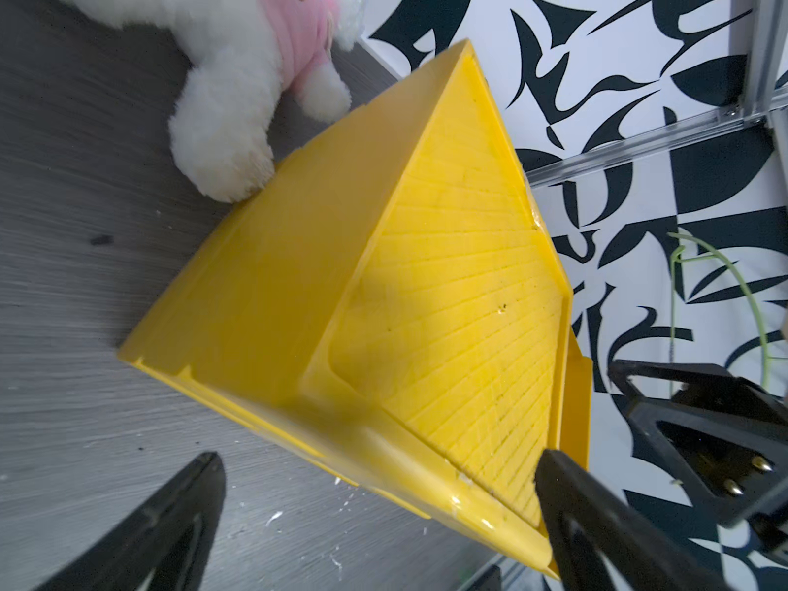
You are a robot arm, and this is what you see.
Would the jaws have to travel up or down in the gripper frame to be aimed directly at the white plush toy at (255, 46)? For pointing at the white plush toy at (255, 46), the required vertical shift in gripper coordinates is up.
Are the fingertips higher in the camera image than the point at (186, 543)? Yes.
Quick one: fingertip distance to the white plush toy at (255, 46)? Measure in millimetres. Around 290 millimetres to the white plush toy at (255, 46).
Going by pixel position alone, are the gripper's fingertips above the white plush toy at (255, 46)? No.
